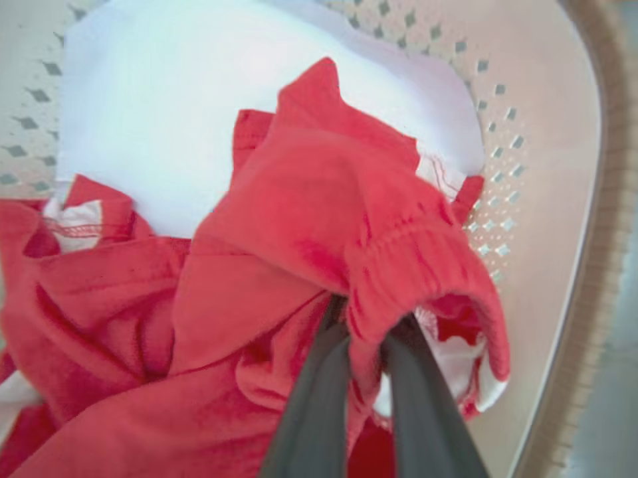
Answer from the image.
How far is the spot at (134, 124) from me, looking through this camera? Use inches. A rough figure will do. Around 6 inches.
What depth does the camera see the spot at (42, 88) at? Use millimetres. Close to 144 millimetres.
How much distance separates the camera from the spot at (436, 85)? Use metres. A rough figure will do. About 0.15 metres from the camera.
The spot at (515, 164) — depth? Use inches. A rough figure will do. Roughly 5 inches from the viewpoint.
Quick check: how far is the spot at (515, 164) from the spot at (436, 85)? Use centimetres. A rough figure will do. About 5 centimetres.
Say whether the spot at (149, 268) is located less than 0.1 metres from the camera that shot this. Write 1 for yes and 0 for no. 0
